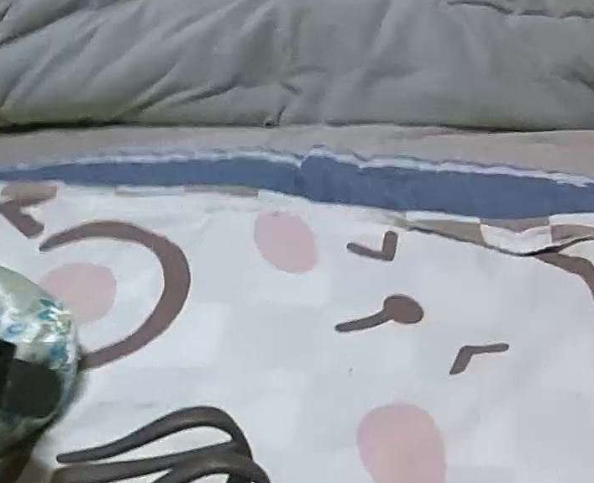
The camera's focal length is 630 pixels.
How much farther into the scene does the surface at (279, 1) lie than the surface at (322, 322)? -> 24.2 cm
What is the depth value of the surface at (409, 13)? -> 48.7 cm
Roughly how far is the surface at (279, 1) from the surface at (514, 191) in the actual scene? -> 25.6 cm
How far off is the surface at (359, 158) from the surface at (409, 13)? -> 16.3 cm
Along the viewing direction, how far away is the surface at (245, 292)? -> 26.9 cm
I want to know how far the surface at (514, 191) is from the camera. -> 35.7 cm
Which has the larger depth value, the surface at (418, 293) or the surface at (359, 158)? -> the surface at (359, 158)
